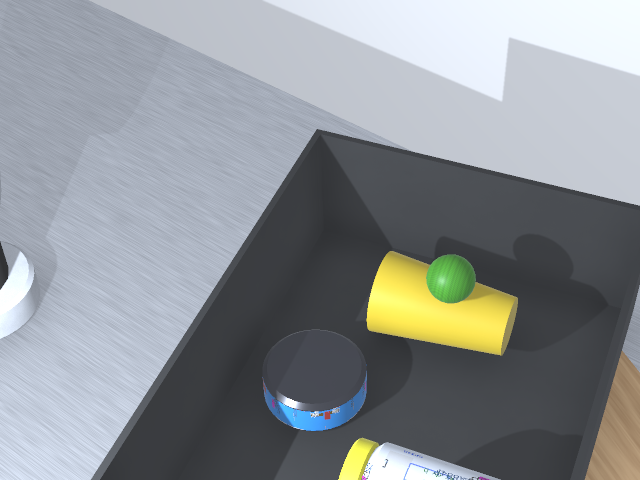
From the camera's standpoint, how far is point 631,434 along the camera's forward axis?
915 mm

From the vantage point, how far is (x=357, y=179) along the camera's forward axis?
102.8cm

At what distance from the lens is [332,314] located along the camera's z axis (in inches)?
39.84

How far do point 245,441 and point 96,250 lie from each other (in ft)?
0.891

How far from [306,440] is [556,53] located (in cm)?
61.6

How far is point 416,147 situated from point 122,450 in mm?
870

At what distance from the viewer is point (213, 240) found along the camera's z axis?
1.088m

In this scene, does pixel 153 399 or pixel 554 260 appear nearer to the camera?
pixel 153 399

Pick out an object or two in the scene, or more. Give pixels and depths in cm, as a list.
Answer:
- can (314, 380): 91.5 cm
- cup (434, 318): 93.8 cm

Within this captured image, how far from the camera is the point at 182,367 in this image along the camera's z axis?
2.764 feet

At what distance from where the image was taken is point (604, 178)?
4.516 ft

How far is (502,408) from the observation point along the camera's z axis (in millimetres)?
933

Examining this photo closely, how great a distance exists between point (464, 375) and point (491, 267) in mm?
123

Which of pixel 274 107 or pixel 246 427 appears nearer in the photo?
pixel 246 427

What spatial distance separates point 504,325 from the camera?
925mm

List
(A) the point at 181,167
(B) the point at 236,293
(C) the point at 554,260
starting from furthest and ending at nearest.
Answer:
(A) the point at 181,167
(C) the point at 554,260
(B) the point at 236,293

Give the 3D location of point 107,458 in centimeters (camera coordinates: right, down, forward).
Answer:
(-14.3, 14.7, 76.8)

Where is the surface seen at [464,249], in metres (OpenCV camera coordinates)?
(0.131, 0.009, 1.034)
